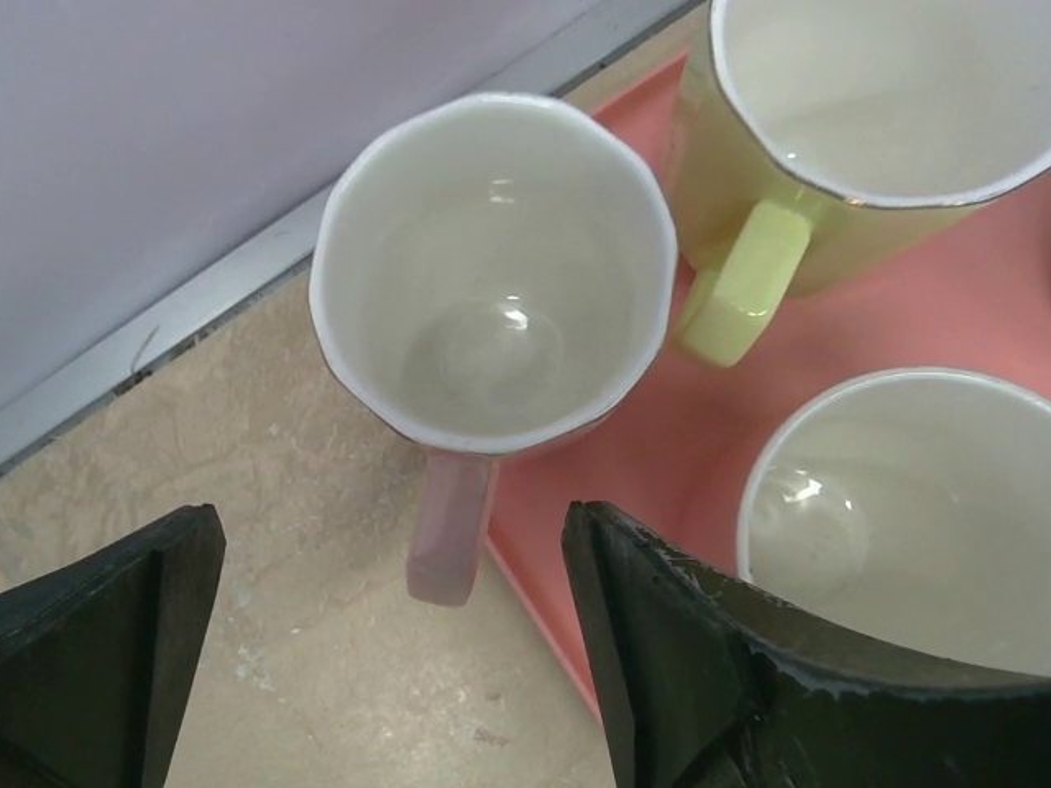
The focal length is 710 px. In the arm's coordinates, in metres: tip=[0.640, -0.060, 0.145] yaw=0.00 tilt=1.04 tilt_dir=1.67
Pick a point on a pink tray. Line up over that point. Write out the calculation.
Pink tray: pixel (951, 307)
Going straight down, the gripper lands at: (461, 531)
Gap right in the image ≈ 0.176 m
Gap up in the image ≈ 0.077 m
Image right, in the arm's axes = (cos(yaw), sin(yaw)) = (cos(0.00), sin(0.00)) = (1.000, 0.000)
Image up, in the arm's axes = (-sin(yaw), cos(yaw)) = (0.000, 1.000)
Move = gap right · image right + gap up · image up = 0.176 · (1.000, 0.000) + 0.077 · (0.000, 1.000) = (0.176, 0.077) m
Goal = tip + move = (0.640, -0.060) + (0.176, 0.077) = (0.816, 0.017) m
Length of the move = √(0.176² + 0.077²) = 0.192 m
Lined up before the move (within 0.02 m)? 0.192 ≥ 0.02, so no
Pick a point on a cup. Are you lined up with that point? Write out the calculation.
Cup: pixel (477, 283)
Going straight down, the gripper lands at: (461, 531)
Gap right in the image ≈ 0.009 m
Gap up in the image ≈ 0.086 m
Image right, in the arm's axes = (cos(yaw), sin(yaw)) = (cos(0.00), sin(0.00)) = (1.000, 0.000)
Image up, in the arm's axes = (-sin(yaw), cos(yaw)) = (0.000, 1.000)
Move = gap right · image right + gap up · image up = 0.009 · (1.000, 0.000) + 0.086 · (0.000, 1.000) = (0.009, 0.086) m
Goal = tip + move = (0.640, -0.060) + (0.009, 0.086) = (0.649, 0.026) m
Length of the move = √(0.009² + 0.086²) = 0.086 m
Lined up (within 0.02 m)? 0.086 ≥ 0.02, so no
